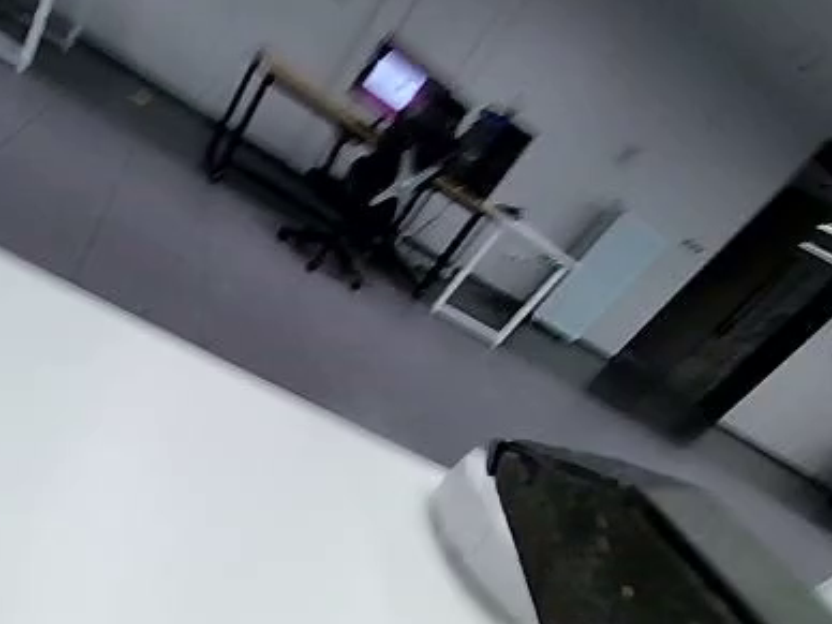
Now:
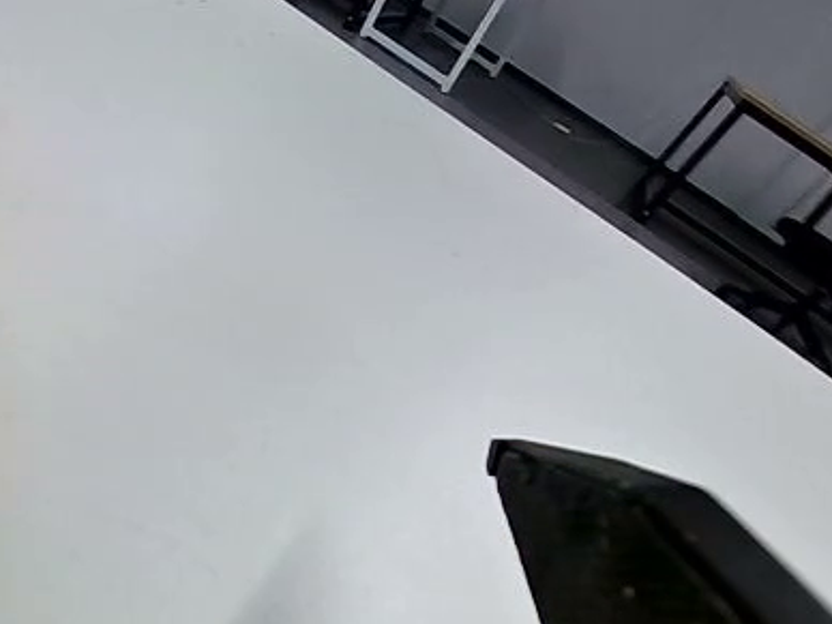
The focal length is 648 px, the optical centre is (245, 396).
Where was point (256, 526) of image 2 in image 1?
[18, 441]
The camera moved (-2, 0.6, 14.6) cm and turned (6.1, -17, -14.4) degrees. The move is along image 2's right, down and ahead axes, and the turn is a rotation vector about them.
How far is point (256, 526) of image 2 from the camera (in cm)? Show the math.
Same point in image 1: (18, 441)
Lens distortion: small
With the camera's turn undone = (18, 441) rotated by (-6.1, 17, 14.4) degrees = (204, 474)
Disparity in x = 204 - 256 = -52 px
Pixels from centre = 204 - 245 = -41 px
Depth = (focal length · move right - pixels from centre · move ahead) / disparity = (648 · (-2) - (-41) · 14.6) / (-52) = (-1296 - (-598.6)) / (-52) = -697.4 / (-52) = 13.4 cm
